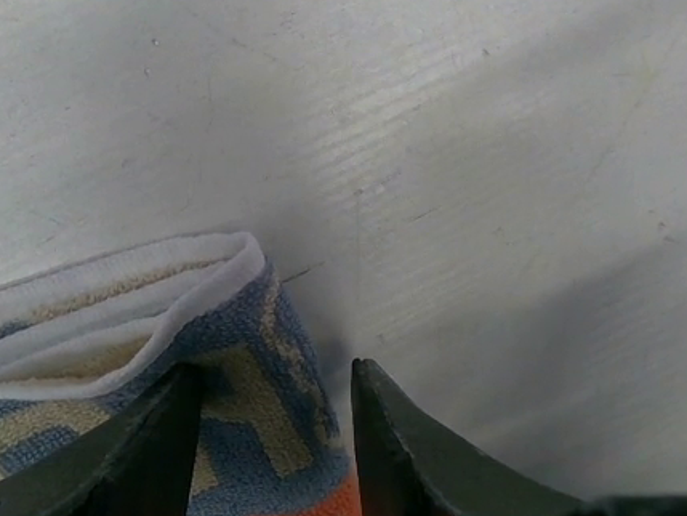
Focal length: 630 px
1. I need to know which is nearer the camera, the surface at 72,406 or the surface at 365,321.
The surface at 72,406
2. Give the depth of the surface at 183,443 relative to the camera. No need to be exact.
12 cm
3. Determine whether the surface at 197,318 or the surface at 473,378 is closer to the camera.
The surface at 197,318
